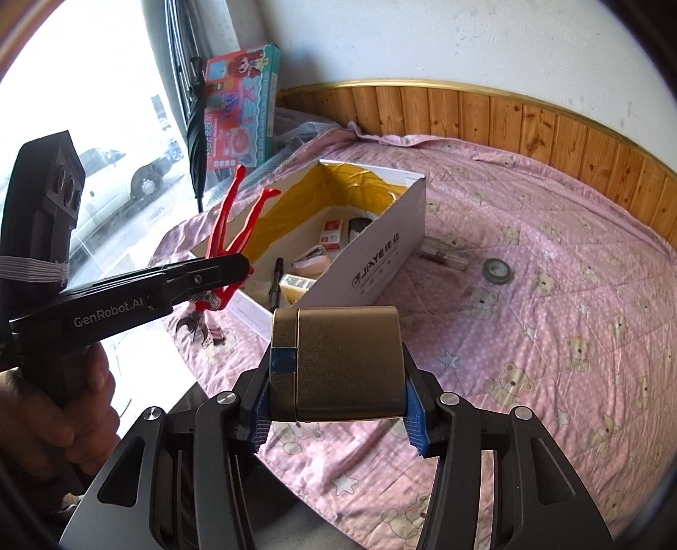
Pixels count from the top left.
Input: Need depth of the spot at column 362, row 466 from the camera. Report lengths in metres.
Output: 0.225 m
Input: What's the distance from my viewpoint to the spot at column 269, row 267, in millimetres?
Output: 467 mm
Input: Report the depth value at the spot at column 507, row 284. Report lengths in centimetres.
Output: 34.3 cm
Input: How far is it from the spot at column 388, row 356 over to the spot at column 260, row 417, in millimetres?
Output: 52 mm
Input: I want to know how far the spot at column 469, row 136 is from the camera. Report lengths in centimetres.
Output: 59.1 cm
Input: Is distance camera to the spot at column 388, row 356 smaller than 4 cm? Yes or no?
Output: no
